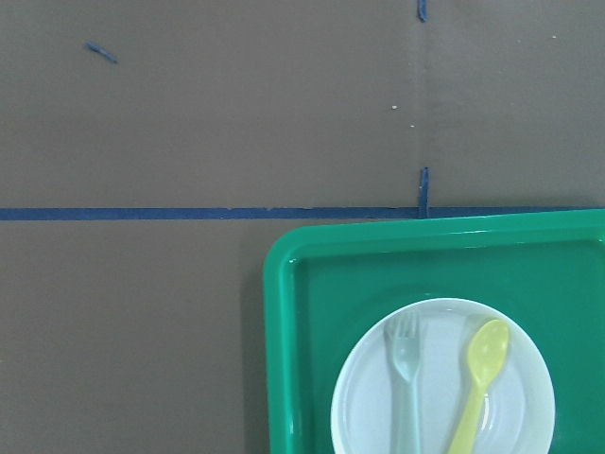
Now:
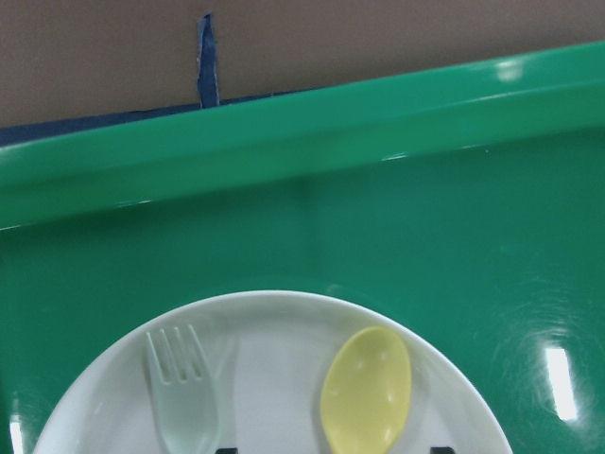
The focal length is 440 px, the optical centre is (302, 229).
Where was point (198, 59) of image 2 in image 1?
[420, 186]
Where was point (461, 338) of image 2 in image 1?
[528, 330]
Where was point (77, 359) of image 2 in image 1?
[352, 323]
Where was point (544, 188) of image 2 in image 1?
[568, 266]
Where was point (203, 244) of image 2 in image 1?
[416, 274]
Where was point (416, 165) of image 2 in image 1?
[514, 249]
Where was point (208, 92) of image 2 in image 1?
[423, 202]
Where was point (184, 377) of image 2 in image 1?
[407, 336]
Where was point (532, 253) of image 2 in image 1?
[561, 295]
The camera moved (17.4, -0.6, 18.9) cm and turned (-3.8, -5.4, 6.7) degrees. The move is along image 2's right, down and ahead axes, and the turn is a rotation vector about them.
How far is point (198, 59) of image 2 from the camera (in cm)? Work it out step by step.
In image 1: (420, 186)
Lens distortion: small
Without the rotation = (420, 186) rotated by (3.8, 5.4, -6.7) degrees = (459, 138)
Shift in x = 459 − 198 = 261 px
Pixels from centre = 459 − 302 = 157 px
Depth = (focal length × move right − pixels from centre × move ahead) ÷ shift = (440 × 17.4 − 157 × 18.9) ÷ 261 = (7656 − 2967.3) ÷ 261 = 4688.7 ÷ 261 = 18.0 cm
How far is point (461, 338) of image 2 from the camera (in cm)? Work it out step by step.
In image 1: (528, 330)
Lens distortion: small
Without the rotation = (528, 330) rotated by (3.8, 5.4, -6.7) degrees = (589, 274)
Shift in x = 589 − 461 = 128 px
Pixels from centre = 589 − 302 = 287 px
Depth = (focal length × move right − pixels from centre × move ahead) ÷ shift = (440 × 17.4 − 287 × 18.9) ÷ 128 = (7656 − 5424.3) ÷ 128 = 2231.7 ÷ 128 = 17.4 cm
